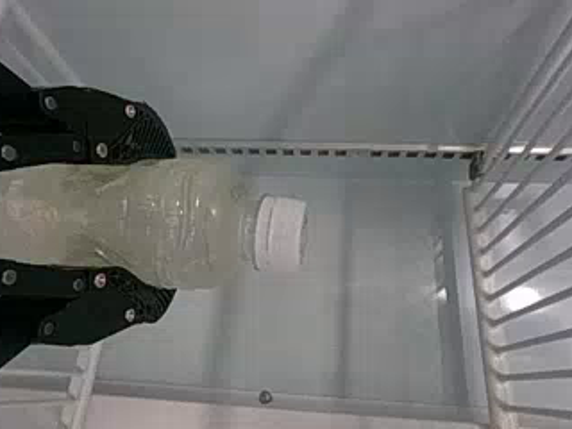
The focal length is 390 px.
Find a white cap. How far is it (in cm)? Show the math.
Location: (281, 235)
Edges: (256, 232), (302, 236)
Size in the image = sqrt((302 - 256)**2 + (236 - 232)**2) = 46 px
Actual size ~ 1.7 cm
Distance from the camera = focal length * actual size / size in the image = 390 * 1.7 / 46 = 14.4 cm
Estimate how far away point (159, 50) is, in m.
0.230
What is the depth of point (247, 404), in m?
0.270
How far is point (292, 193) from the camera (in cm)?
34.3
